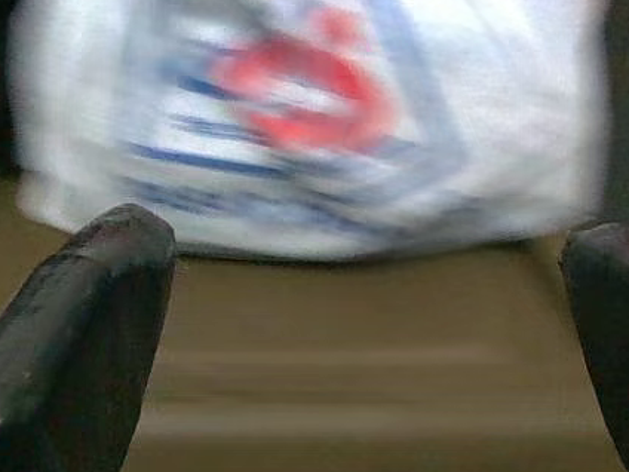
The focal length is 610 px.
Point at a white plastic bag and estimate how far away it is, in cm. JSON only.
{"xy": [313, 61], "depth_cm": 26.8}
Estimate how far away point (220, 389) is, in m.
0.234
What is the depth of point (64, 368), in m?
0.061
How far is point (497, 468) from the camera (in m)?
0.226
